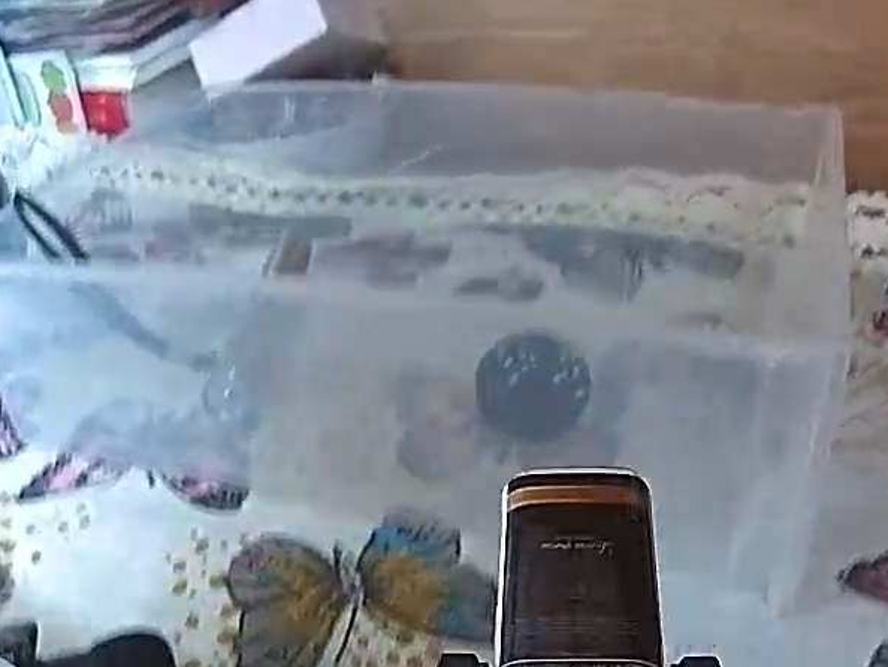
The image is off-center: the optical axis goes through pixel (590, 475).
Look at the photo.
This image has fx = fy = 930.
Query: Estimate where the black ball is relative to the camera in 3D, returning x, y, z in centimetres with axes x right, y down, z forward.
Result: (-0.8, -1.8, 19.8)
